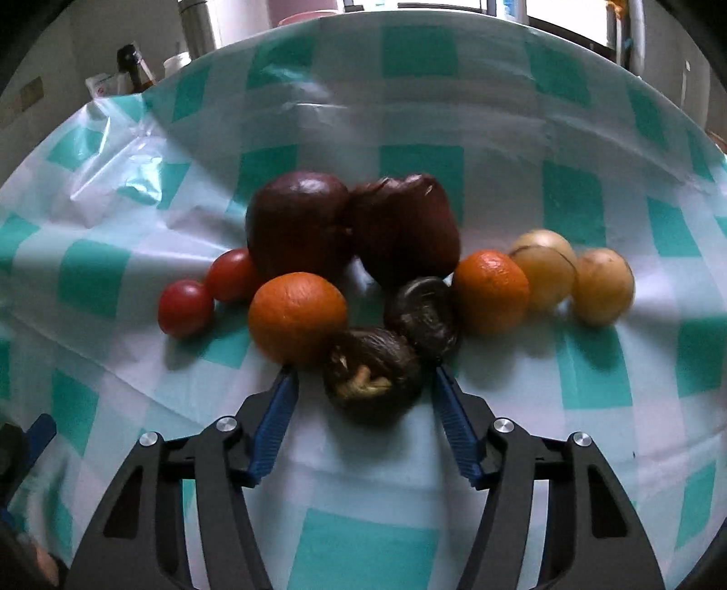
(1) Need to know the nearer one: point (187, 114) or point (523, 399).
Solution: Point (523, 399).
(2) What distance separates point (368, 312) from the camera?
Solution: 6in.
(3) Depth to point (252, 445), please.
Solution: 3in.
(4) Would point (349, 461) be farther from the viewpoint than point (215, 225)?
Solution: No.
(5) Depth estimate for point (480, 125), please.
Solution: 6in.
